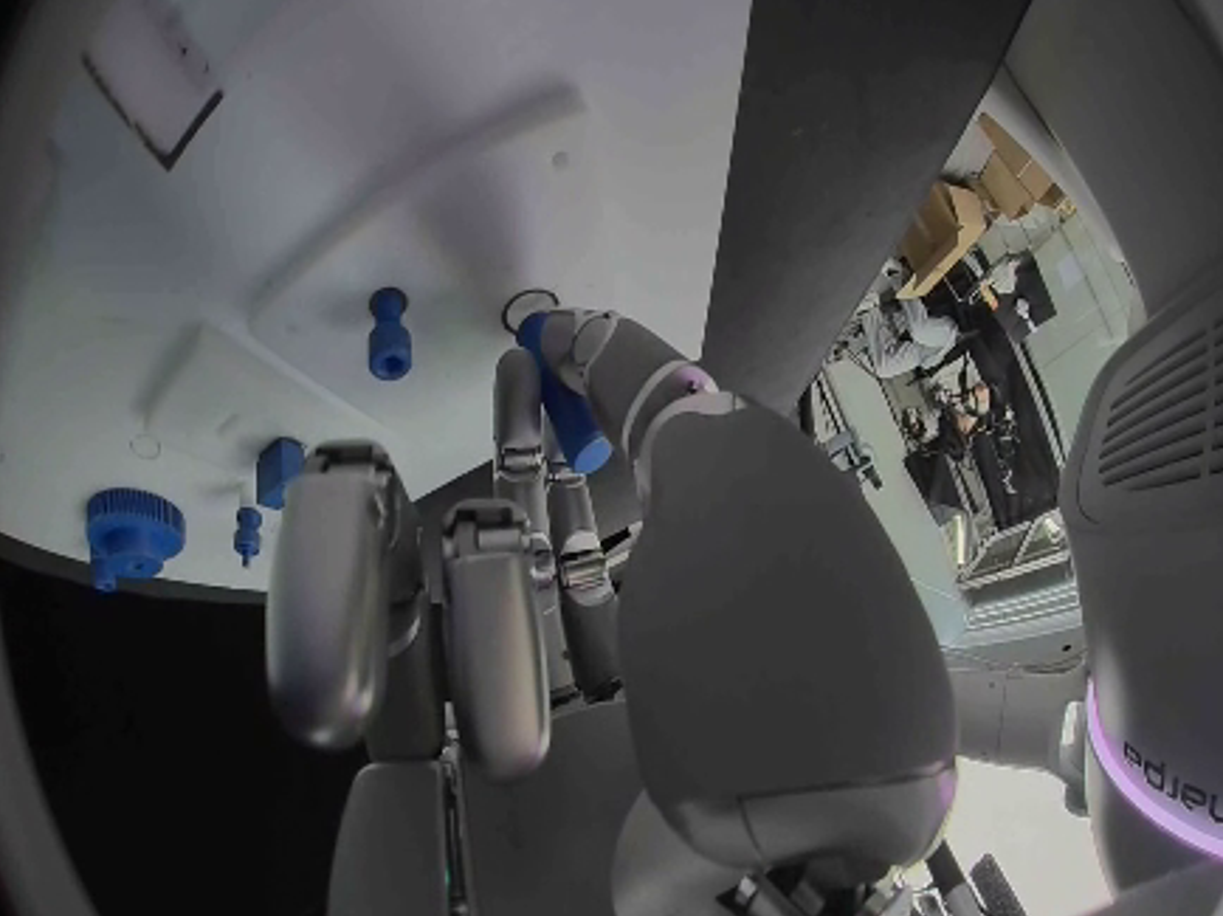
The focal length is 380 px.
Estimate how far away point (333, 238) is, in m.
0.07
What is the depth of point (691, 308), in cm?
18.6
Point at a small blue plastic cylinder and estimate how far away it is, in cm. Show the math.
Position in the image: (390, 342)
Endpoints: (391, 288), (391, 379)
Size in pixels = 379 - 288 = 91 px
Physical size ≈ 2.2 cm
Depth = focal length · physical size / size in pixels = 380 · 2.2 / 91 = 9.2 cm
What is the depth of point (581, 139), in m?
0.09
